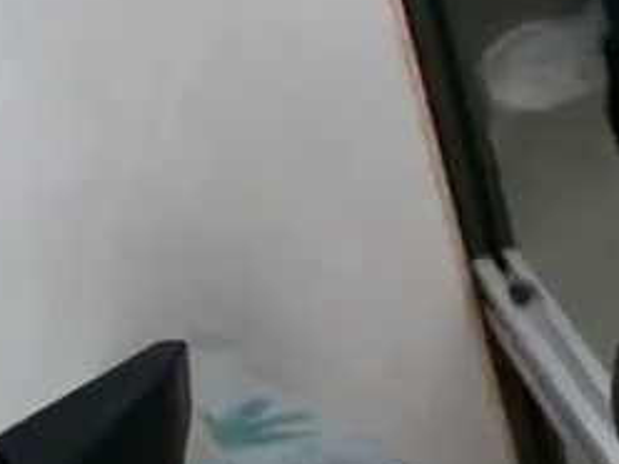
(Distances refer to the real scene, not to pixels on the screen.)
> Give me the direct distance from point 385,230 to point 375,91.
Roughly 4.8 centimetres in a straight line.
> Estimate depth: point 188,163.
Maybe 25.9 centimetres.
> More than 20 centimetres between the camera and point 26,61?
yes
